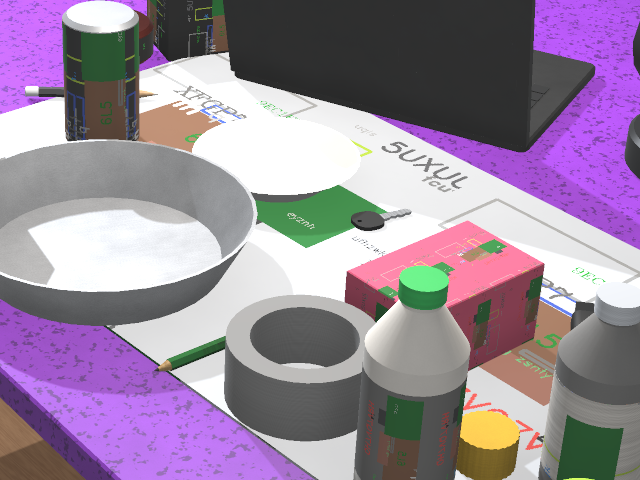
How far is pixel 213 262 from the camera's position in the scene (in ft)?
4.165

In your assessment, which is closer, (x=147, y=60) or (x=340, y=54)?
(x=340, y=54)

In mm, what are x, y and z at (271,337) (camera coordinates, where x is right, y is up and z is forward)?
(-34, -69, 1143)

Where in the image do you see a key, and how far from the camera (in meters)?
(375, 219), 1.344 meters

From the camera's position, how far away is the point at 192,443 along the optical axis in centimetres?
107.9

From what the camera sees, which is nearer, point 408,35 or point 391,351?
point 391,351

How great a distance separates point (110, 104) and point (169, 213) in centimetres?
13.0

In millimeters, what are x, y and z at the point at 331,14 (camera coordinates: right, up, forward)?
(10, 206, 1468)

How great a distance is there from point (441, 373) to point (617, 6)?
940mm

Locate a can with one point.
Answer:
(101, 71)

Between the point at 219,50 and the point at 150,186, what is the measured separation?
317 mm

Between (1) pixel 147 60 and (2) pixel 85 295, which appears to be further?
(1) pixel 147 60

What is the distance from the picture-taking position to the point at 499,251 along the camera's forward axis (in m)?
1.183

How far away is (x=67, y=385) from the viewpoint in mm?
1128

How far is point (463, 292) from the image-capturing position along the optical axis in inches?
44.54

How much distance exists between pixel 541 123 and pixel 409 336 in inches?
22.80

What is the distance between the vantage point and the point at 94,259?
1.264m

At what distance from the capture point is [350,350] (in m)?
1.134

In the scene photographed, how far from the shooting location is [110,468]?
1052 millimetres
